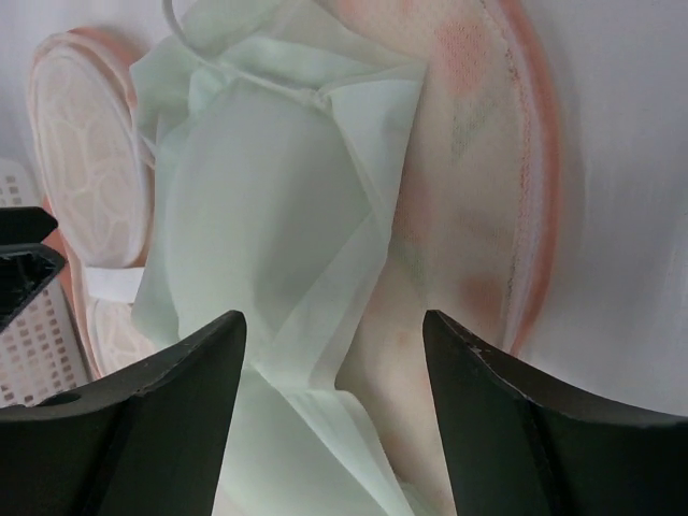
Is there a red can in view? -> no
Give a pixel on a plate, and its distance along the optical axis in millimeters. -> I can't see the plate here.
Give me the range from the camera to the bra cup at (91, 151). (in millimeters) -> I'd say 308 millimetres.
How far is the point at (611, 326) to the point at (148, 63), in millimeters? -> Looks like 234 millimetres.
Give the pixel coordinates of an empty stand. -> I can't answer that: there isn't an empty stand in the photo.
